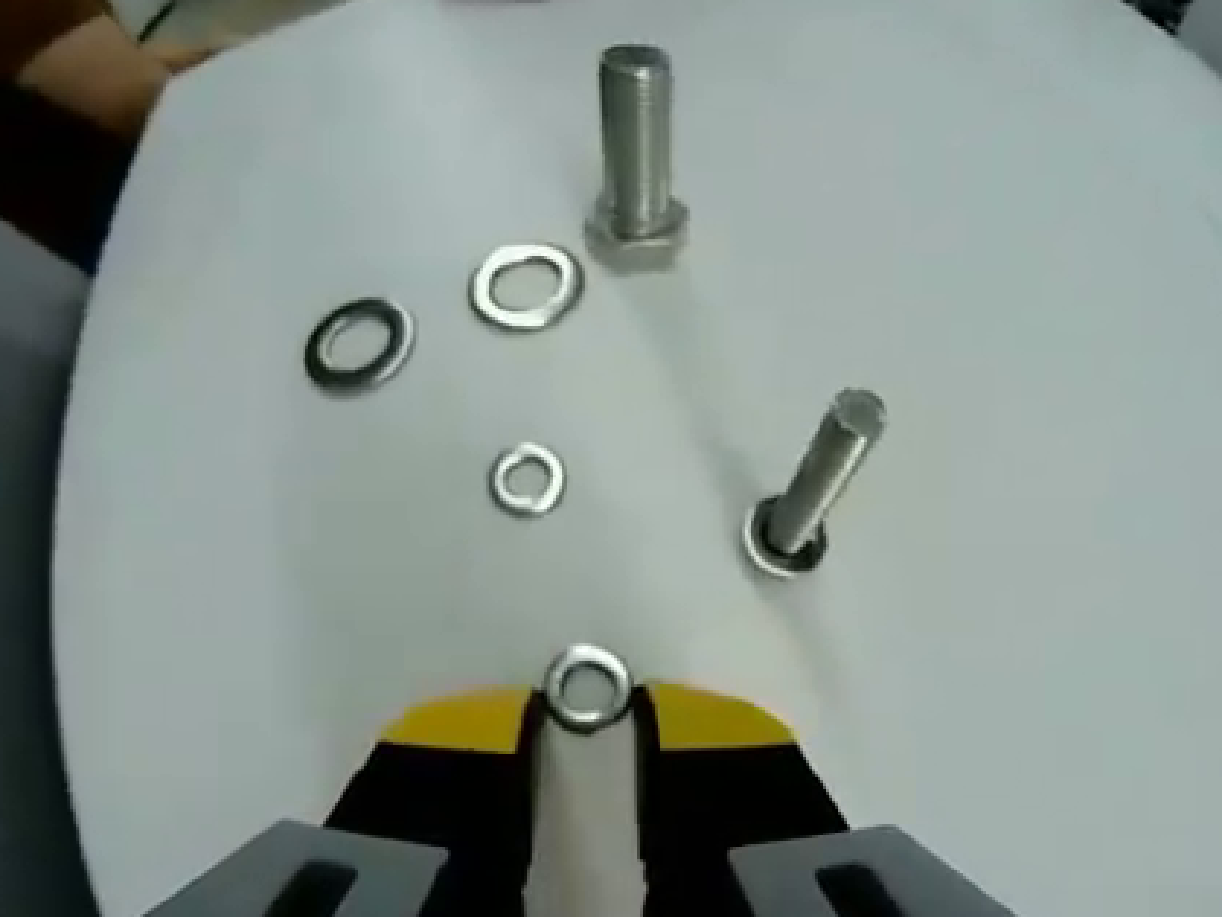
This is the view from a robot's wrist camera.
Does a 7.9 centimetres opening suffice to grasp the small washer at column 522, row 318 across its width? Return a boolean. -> true
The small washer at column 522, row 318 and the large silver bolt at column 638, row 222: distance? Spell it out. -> five centimetres
